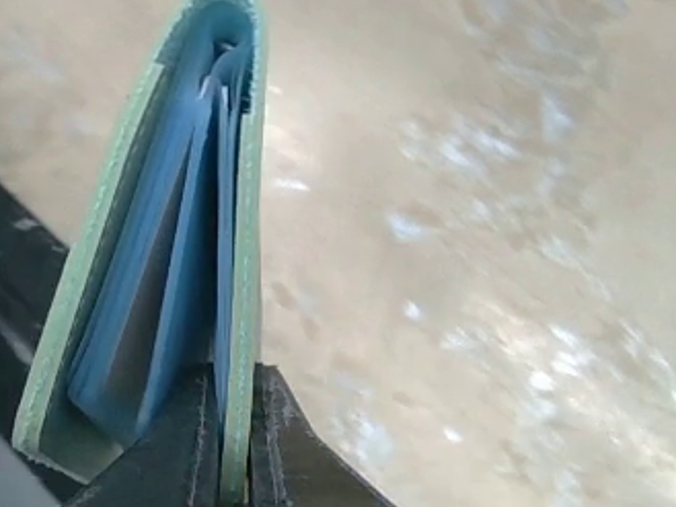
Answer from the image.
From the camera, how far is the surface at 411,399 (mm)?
446 mm
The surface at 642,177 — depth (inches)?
18 in
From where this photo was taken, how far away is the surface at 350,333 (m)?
0.46 m
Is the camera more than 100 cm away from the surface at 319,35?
No
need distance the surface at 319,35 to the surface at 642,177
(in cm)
20 cm
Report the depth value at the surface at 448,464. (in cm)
44 cm
